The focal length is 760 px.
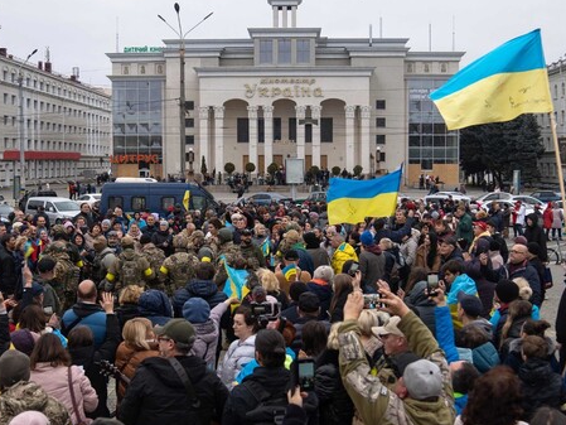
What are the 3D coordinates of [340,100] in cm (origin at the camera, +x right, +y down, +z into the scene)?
(540, -1042, 7099)

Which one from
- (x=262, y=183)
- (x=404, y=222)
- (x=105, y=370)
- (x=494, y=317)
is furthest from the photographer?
(x=262, y=183)

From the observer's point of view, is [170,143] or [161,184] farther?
[170,143]

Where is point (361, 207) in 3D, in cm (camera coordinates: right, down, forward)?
(139, -9, 1346)

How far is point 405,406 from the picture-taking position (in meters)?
4.11

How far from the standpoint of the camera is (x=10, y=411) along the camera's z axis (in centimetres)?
468

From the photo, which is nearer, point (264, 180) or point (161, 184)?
point (161, 184)

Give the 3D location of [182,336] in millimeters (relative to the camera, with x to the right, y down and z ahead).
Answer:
(-705, 864, 5309)

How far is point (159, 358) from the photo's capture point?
527 cm

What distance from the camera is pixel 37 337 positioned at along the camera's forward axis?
21.2ft

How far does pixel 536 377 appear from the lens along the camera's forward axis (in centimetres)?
544

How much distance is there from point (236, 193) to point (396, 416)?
5721cm

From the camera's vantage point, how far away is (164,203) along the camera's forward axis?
99.9 ft

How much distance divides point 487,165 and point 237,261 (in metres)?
64.6

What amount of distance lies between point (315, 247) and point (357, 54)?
6258 centimetres

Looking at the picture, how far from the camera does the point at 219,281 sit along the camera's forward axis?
10.7 meters

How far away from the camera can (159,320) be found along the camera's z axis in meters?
7.89

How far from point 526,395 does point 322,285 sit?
3.80 metres

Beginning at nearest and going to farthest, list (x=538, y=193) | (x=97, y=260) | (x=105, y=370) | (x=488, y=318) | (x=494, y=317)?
(x=105, y=370), (x=494, y=317), (x=488, y=318), (x=97, y=260), (x=538, y=193)

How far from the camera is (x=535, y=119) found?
71957 millimetres

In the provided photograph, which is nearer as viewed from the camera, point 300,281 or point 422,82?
point 300,281

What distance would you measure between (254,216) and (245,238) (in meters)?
9.21

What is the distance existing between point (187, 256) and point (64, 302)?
1.86m
